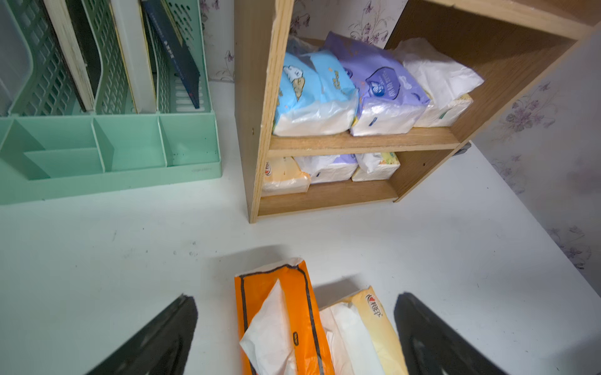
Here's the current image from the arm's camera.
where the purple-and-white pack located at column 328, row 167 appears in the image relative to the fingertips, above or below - above
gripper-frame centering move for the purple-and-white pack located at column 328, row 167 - 55 mm right and 54 mm down
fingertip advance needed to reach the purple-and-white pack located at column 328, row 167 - 282 mm
